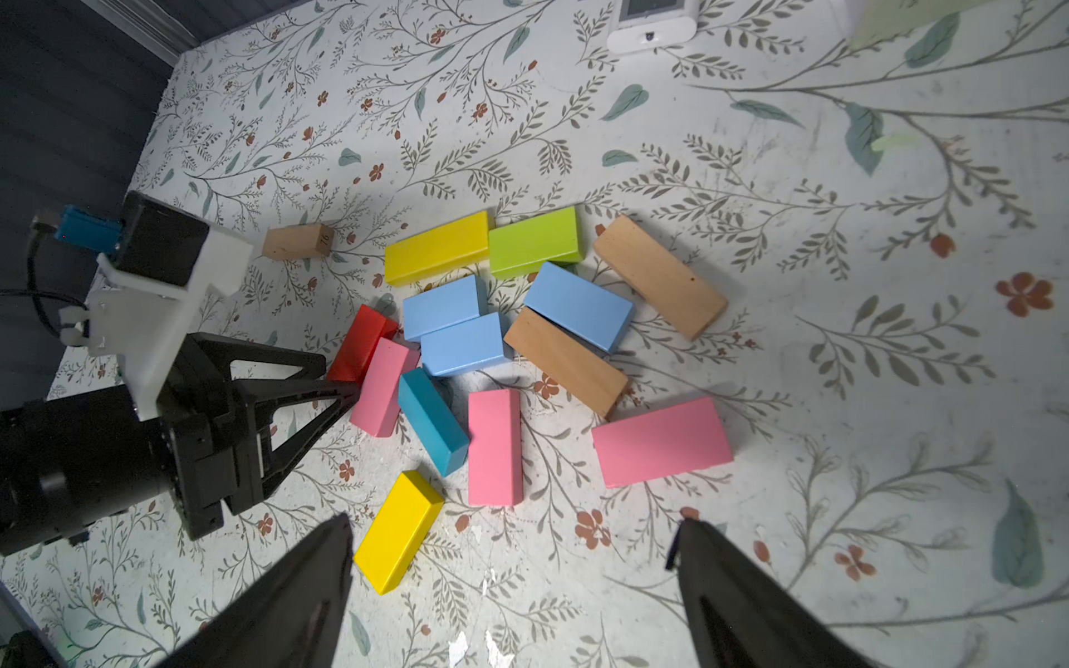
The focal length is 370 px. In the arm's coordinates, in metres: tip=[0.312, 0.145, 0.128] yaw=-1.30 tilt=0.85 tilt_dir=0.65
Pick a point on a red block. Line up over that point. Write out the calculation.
Red block: pixel (373, 328)
Where the gripper would land: (607, 497)
Gap right in the image ≈ -0.161 m
Gap up in the image ≈ 0.103 m
Image right, in the arm's axes = (cos(yaw), sin(yaw)) = (cos(-1.30), sin(-1.30)) = (0.267, -0.964)
Image up, in the arm's axes = (-sin(yaw), cos(yaw)) = (0.964, 0.267)
Move = gap right × image right + gap up × image up = -0.161 × (0.267, -0.964) + 0.103 × (0.964, 0.267) = (0.056, 0.183) m
New position = tip + move = (0.312, 0.145) + (0.056, 0.183) = (0.368, 0.328) m
Distance to move = √(0.056² + 0.183²) = 0.191 m
Lined up before the move (within 0.02 m)? 0.191 ≥ 0.02, so no
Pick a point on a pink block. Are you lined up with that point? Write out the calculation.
Pink block: pixel (670, 441)
Where the gripper would land: (607, 497)
Gap right in the image ≈ 0.034 m
Gap up in the image ≈ 0.027 m
Image right, in the arm's axes = (cos(yaw), sin(yaw)) = (cos(-1.30), sin(-1.30)) = (0.267, -0.964)
Image up, in the arm's axes = (-sin(yaw), cos(yaw)) = (0.964, 0.267)
Move = gap right × image right + gap up × image up = 0.034 × (0.267, -0.964) + 0.027 × (0.964, 0.267) = (0.035, -0.026) m
New position = tip + move = (0.312, 0.145) + (0.035, -0.026) = (0.347, 0.119) m
Distance to move = √(0.035² + (-0.026)²) = 0.044 m
Lined up (within 0.02 m)? 0.044 ≥ 0.02, so no
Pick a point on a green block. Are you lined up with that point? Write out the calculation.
Green block: pixel (540, 240)
Where the gripper would land: (607, 497)
Gap right in the image ≈ -0.030 m
Gap up in the image ≈ 0.142 m
Image right, in the arm's axes = (cos(yaw), sin(yaw)) = (cos(-1.30), sin(-1.30)) = (0.267, -0.964)
Image up, in the arm's axes = (-sin(yaw), cos(yaw)) = (0.964, 0.267)
Move = gap right × image right + gap up × image up = -0.030 × (0.267, -0.964) + 0.142 × (0.964, 0.267) = (0.129, 0.067) m
New position = tip + move = (0.312, 0.145) + (0.129, 0.067) = (0.441, 0.212) m
Distance to move = √(0.129² + 0.067²) = 0.145 m
Lined up (within 0.02 m)? 0.145 ≥ 0.02, so no
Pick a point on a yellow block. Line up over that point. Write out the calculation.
Yellow block: pixel (398, 530)
Where the gripper would land: (607, 497)
Gap right in the image ≈ -0.125 m
Gap up in the image ≈ -0.021 m
Image right, in the arm's axes = (cos(yaw), sin(yaw)) = (cos(-1.30), sin(-1.30)) = (0.267, -0.964)
Image up, in the arm's axes = (-sin(yaw), cos(yaw)) = (0.964, 0.267)
Move = gap right × image right + gap up × image up = -0.125 × (0.267, -0.964) + (-0.021) × (0.964, 0.267) = (-0.054, 0.115) m
New position = tip + move = (0.312, 0.145) + (-0.054, 0.115) = (0.258, 0.260) m
Distance to move = √((-0.054)² + 0.115²) = 0.127 m
Lined up before the move (within 0.02 m)? 0.127 ≥ 0.02, so no
